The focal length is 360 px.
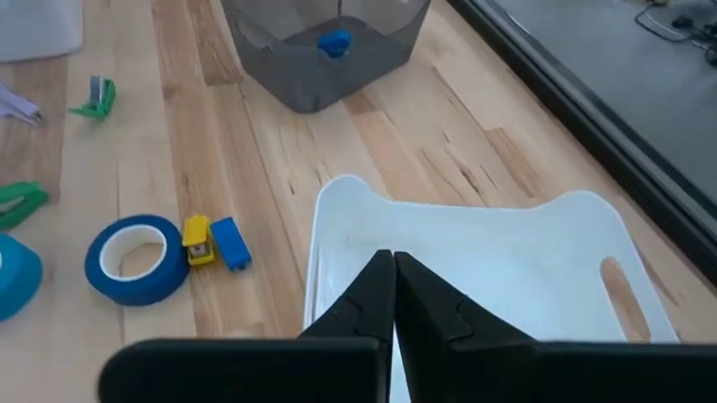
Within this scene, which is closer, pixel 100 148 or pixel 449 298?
pixel 449 298

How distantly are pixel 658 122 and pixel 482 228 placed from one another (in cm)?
222.1

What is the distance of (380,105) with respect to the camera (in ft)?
1.292

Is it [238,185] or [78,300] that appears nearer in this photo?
[78,300]

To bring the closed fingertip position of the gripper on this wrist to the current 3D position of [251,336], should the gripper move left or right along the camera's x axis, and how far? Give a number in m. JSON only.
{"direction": "left", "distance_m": 0.084}

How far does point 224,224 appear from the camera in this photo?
0.271 meters

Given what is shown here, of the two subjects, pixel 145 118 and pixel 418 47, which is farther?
pixel 418 47

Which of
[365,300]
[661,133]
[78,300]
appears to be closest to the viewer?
[365,300]

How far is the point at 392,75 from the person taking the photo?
0.424m

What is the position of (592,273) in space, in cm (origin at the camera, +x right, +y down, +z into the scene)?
(16.6, 5.0, 25.7)

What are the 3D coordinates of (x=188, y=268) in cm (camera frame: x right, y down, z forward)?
(-12.6, 4.8, 27.0)

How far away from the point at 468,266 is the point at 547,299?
63mm

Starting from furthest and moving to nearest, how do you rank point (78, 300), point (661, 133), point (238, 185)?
point (661, 133), point (238, 185), point (78, 300)

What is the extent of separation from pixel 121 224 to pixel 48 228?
0.072 metres

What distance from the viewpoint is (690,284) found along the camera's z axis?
0.304m

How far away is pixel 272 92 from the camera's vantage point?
0.383m

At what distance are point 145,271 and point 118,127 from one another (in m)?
0.160

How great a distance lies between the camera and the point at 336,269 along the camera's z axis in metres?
0.281

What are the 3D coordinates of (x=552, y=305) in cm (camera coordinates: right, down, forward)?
(15.0, 7.8, 27.9)

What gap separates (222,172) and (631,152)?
397 mm

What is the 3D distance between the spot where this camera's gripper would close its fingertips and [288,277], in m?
0.182

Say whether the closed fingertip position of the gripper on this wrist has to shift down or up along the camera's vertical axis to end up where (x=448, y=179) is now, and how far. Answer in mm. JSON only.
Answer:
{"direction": "up", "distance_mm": 41}

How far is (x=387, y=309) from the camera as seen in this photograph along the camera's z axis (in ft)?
0.227

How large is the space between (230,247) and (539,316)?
0.236 m

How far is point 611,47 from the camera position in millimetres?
2253

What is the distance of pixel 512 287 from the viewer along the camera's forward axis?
0.285 meters

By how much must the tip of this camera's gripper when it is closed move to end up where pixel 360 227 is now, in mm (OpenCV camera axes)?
(-9, 0, 168)
